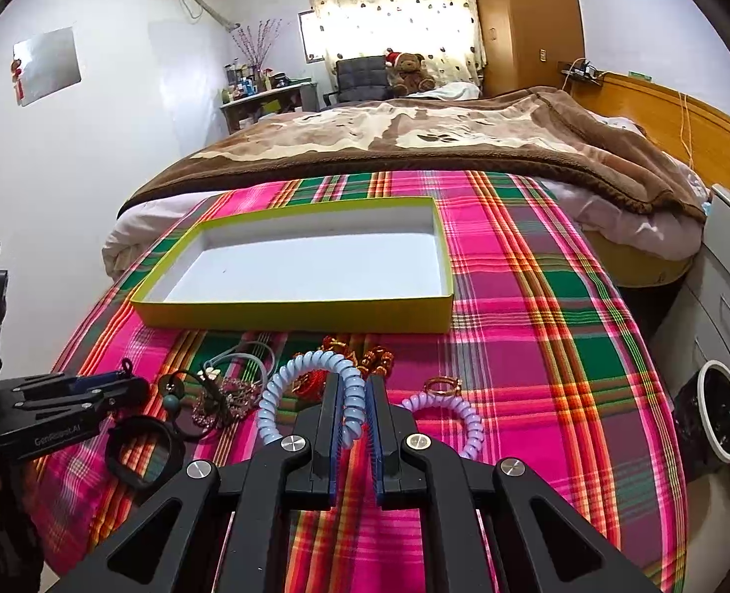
the brown blanket seen at column 428, row 138 rearward offset from the point at column 137, row 268 = 53.0 cm
the point at column 331, row 190 depth estimate = 41.9 cm
the brown blanket seen at column 428, row 138 to the point at column 123, row 311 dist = 92.6 cm
the point at column 578, row 191 or the point at column 123, row 311 in front = the point at column 123, row 311
camera depth of the point at column 107, row 423 = 16.2 cm
the point at column 190, row 425 camera depth = 16.5 cm
distance from camera to the point at column 182, row 254 = 30.4 cm
